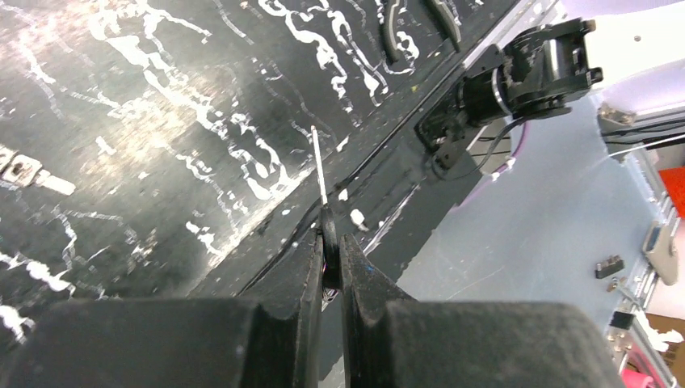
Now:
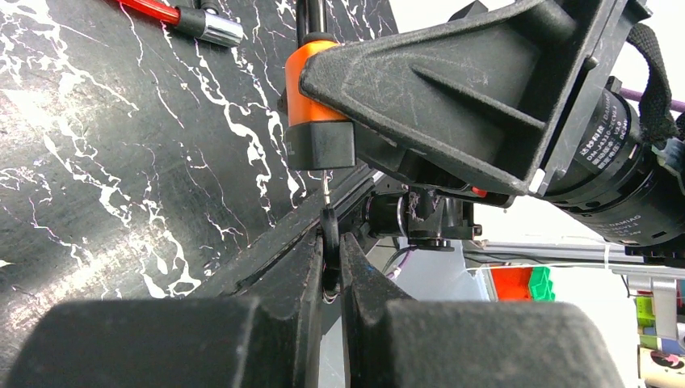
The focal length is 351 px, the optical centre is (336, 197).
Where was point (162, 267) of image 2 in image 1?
[261, 170]
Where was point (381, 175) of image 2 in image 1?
[474, 57]
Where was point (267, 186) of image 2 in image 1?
[345, 87]
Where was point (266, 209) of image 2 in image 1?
[348, 110]
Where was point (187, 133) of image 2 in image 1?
[257, 48]
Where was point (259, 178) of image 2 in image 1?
[335, 80]
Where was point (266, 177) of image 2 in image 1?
[342, 78]
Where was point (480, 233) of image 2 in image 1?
[600, 78]
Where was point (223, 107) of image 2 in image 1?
[284, 18]
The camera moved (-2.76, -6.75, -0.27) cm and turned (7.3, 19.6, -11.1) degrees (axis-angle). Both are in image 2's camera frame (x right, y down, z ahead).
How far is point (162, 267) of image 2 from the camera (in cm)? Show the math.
Match in image 1: (261, 170)
Lens distortion: small
Corrected for the turn = (261, 170) rotated by (-7.3, -19.6, 11.1) degrees = (124, 186)
Shift in y = 186 - 267 = -81 px
Pixels from centre = 186 - 197 = -11 px
Depth = (focal length · move down - pixels from centre · move ahead) / shift = (351 · (-6.75) - (-11) · (-0.27)) / (-81) = (-2369.25 - 2.97) / (-81) = -2372.22 / (-81) = 29.3 cm
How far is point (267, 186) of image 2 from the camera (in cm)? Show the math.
Match in image 1: (345, 87)
Lens distortion: small
Corrected for the turn = (345, 87) rotated by (-7.3, -19.6, 11.1) degrees = (241, 123)
Shift in y = 123 - 186 = -63 px
Pixels from centre = 123 - 197 = -74 px
Depth = (focal length · move down - pixels from centre · move ahead) / shift = (351 · (-6.75) - (-74) · (-0.27)) / (-63) = (-2369.25 - 19.98) / (-63) = -2389.23 / (-63) = 37.9 cm
